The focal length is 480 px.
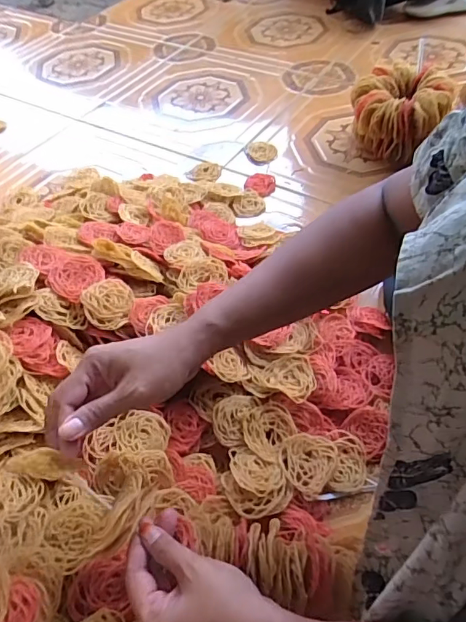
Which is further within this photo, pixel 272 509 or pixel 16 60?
pixel 16 60

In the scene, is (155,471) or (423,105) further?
(423,105)

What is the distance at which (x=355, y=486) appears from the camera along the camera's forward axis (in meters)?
0.529

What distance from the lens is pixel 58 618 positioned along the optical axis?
415 mm

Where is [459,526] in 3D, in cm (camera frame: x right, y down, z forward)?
(12.1, 11.5, 26.0)

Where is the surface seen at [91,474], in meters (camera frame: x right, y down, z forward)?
(-0.142, 0.165, 0.498)

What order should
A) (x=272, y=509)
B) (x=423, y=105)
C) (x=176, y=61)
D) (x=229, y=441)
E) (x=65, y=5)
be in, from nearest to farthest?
1. (x=272, y=509)
2. (x=229, y=441)
3. (x=423, y=105)
4. (x=176, y=61)
5. (x=65, y=5)

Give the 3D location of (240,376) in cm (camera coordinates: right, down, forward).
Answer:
(0.9, 7.6, 56.7)

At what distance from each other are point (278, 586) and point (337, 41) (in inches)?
48.30

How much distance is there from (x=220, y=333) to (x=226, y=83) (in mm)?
899

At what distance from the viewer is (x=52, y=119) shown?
1116mm

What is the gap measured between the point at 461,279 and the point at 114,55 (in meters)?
1.319

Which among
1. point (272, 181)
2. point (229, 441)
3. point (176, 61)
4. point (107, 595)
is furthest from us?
point (176, 61)

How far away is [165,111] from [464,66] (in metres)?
0.680

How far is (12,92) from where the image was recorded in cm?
119.1

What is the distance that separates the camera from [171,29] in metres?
1.355

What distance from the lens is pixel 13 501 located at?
0.443 meters

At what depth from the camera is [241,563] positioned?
16.53 inches

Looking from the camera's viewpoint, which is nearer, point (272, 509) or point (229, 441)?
point (272, 509)

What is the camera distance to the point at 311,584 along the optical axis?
41.4cm

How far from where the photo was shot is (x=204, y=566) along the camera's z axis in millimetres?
349

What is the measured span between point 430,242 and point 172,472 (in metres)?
0.378

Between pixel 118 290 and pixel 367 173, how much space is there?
531 millimetres
